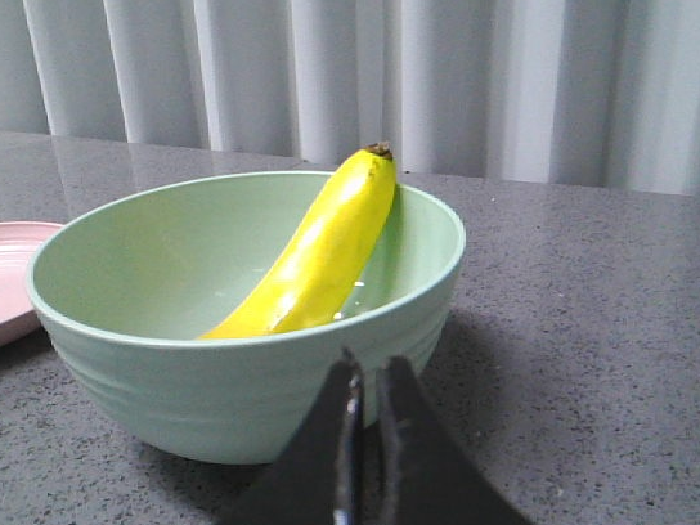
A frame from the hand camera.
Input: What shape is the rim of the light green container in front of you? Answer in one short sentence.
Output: Its rim is round.
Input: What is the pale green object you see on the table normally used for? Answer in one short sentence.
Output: It is normally used for holding or serving food.
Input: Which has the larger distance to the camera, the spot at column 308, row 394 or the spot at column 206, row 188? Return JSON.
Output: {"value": "spot at column 206, row 188"}
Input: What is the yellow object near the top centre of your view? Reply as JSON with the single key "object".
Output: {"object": "banana"}
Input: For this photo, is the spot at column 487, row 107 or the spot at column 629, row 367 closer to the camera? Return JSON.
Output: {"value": "spot at column 629, row 367"}
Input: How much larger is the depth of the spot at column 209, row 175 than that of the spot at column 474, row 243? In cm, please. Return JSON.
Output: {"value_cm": 20.5}
